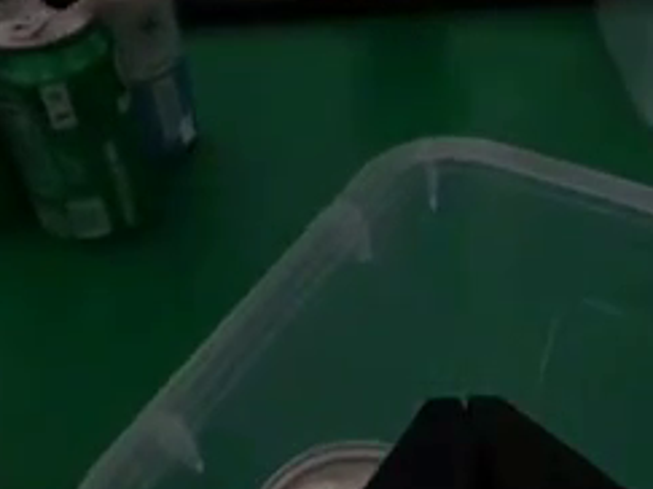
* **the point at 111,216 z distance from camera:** 48 centimeters
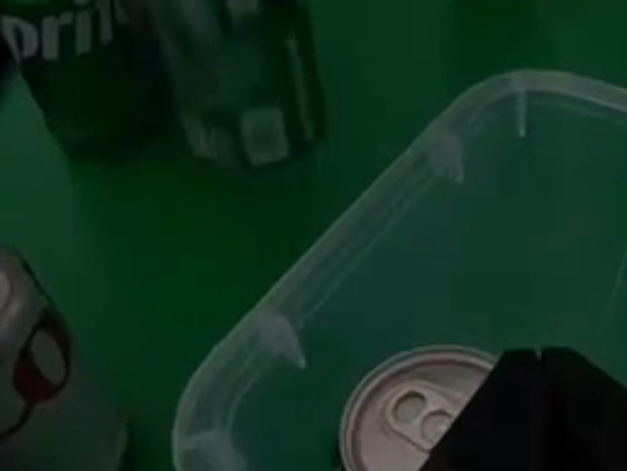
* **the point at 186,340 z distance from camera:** 41 centimeters
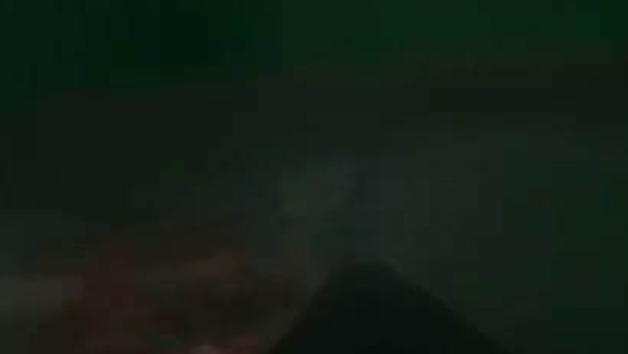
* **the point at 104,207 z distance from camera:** 10 centimeters
